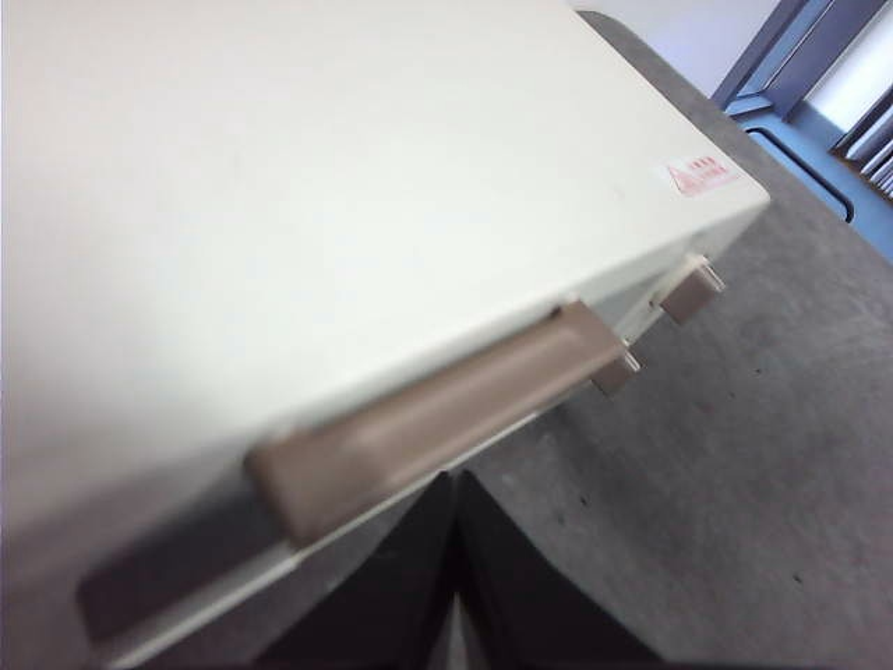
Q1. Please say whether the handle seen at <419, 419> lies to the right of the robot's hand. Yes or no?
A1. No.

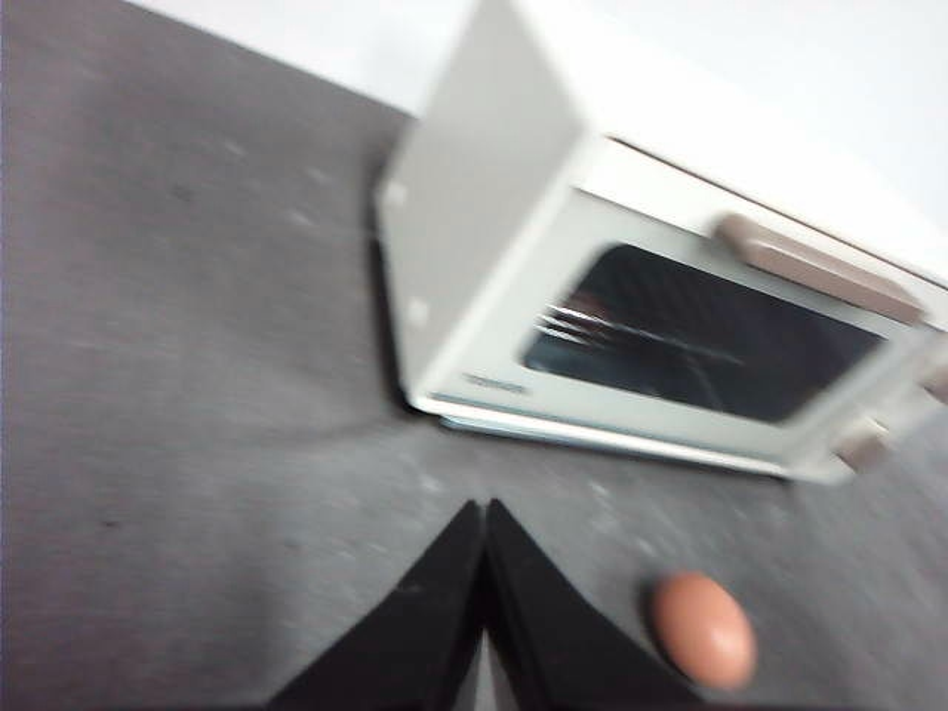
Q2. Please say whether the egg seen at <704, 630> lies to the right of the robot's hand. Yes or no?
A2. Yes.

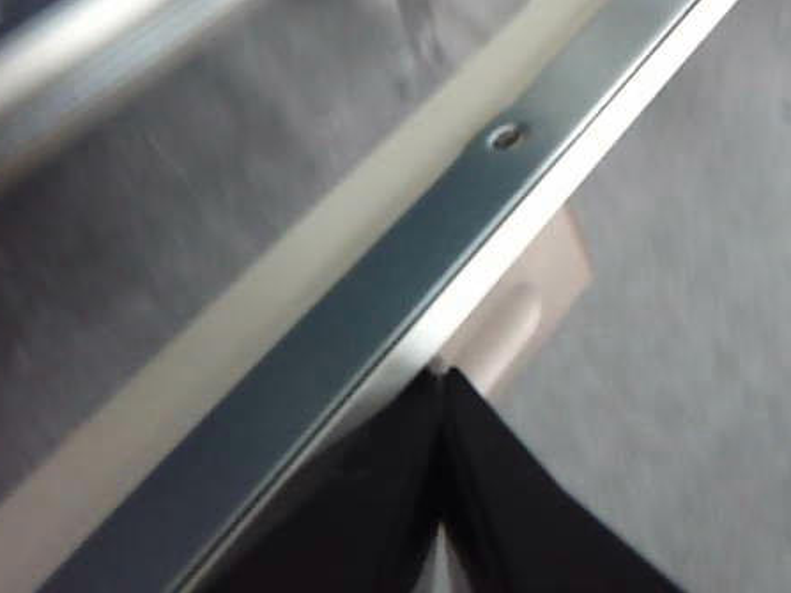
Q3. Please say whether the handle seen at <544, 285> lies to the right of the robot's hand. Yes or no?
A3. Yes.

